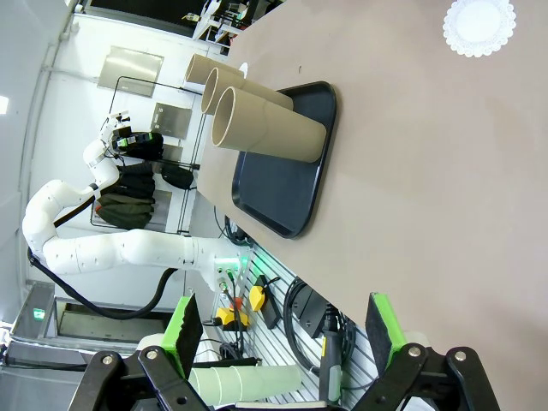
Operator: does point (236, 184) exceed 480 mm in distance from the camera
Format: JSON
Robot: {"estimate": true}
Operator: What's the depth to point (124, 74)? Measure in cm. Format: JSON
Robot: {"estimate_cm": 354.8}
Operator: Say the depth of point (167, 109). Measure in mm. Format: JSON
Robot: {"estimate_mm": 3941}
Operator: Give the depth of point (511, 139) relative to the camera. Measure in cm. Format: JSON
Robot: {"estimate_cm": 21.6}
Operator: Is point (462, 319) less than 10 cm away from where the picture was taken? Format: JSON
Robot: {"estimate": false}
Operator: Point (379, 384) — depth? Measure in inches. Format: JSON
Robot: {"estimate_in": 3.1}
